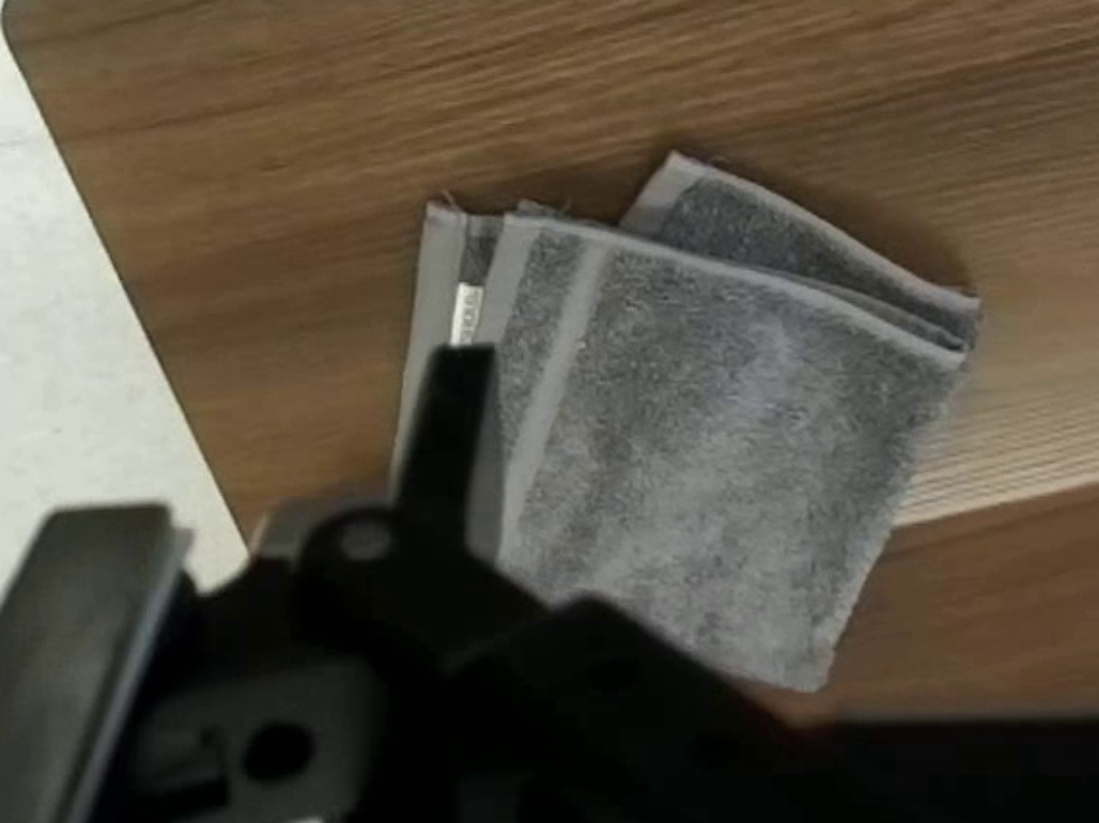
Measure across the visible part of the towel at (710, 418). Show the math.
Real size ≈ 19.3 cm
Opposite edges: (420, 285), (901, 506)
Size in pixels = √((901 − 420)² + (506 − 285)²) = 529 px
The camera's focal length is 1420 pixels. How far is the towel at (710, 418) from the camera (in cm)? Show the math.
Depth = focal length × real size ÷ size in pixels = 1420 × 19.3 ÷ 529 = 51.8 cm
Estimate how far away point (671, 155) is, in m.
0.479
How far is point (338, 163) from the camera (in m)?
0.485
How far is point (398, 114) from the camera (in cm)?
47.8
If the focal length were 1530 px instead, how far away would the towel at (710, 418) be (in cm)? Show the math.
Depth = focal length × real size ÷ size in pixels = 1530 × 19.3 ÷ 529 = 55.8 cm
